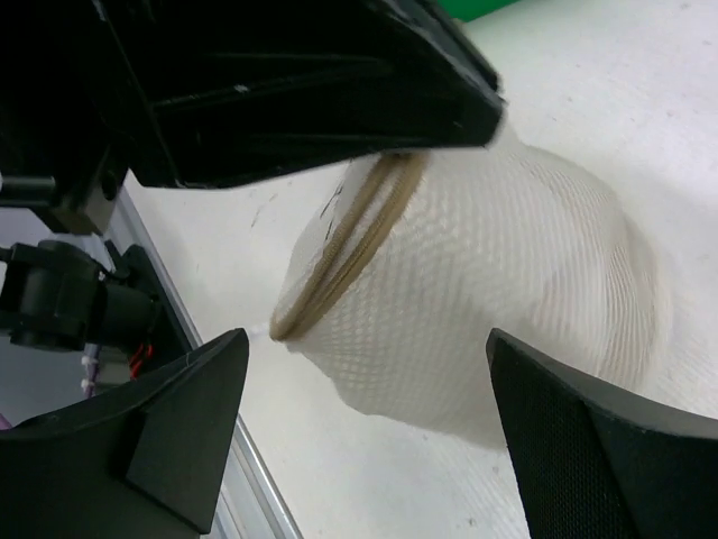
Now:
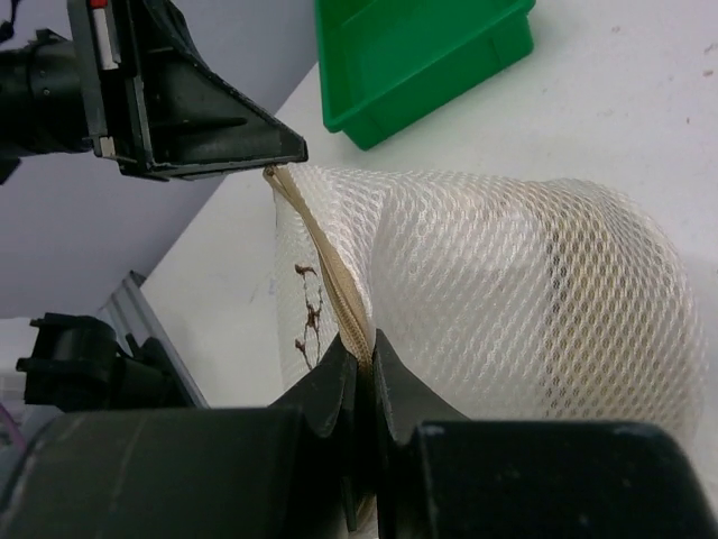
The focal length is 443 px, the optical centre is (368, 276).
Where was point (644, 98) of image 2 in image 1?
out of view
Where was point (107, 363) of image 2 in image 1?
[86, 300]
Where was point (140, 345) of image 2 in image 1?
[123, 253]
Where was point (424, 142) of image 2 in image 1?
[495, 52]
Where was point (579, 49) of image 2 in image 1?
out of view
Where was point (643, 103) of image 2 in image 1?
out of view
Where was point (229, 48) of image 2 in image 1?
out of view
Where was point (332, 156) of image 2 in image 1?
hidden
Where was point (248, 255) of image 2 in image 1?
hidden
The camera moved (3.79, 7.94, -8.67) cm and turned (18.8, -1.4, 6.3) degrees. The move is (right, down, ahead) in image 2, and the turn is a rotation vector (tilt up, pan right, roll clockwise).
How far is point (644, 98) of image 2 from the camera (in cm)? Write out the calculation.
Same point in image 1: out of view, so can't triangulate
Depth by eye: about 36.1 cm
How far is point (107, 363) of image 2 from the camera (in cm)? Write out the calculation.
Same point in image 1: (86, 300)
Lens distortion: small
With the camera's turn undone = (86, 300) rotated by (-18.8, 1.4, -6.3) degrees = (90, 486)
Parallax in y = 486 - 363 = 123 px
Pixels from centre = 486 - 276 = 210 px
Depth = (focal length * move down - pixels from centre * move ahead) / parallax = (443 * 7.94 - 210 * (-8.67)) / 123 = (3517.42 - (-1820.7)) / 123 = 5338.12 / 123 = 43.4 cm
